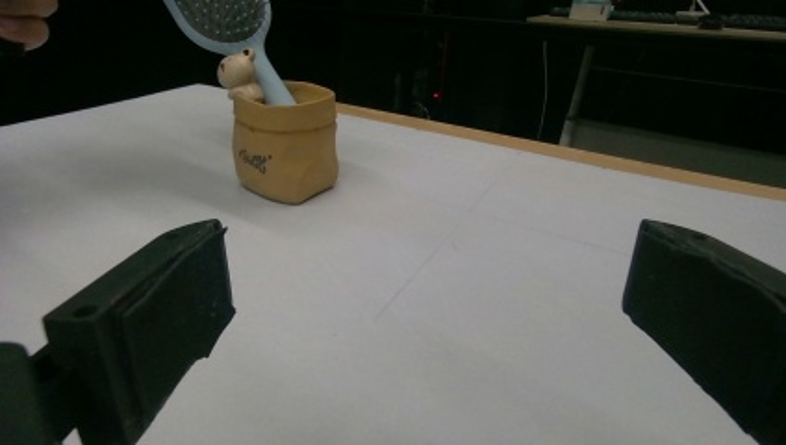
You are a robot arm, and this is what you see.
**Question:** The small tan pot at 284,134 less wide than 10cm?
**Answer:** yes

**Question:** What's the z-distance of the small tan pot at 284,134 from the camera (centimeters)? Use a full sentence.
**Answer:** In camera coordinates, the small tan pot at 284,134 has a depth of 28.1cm.

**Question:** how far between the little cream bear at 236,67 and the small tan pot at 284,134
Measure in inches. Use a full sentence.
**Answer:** A straight line from the little cream bear at 236,67 to the small tan pot at 284,134 would be 2.4in long.

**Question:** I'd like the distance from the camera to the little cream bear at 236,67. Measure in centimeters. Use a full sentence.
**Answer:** The z-distance from the camera to the little cream bear at 236,67 is 28.4cm.

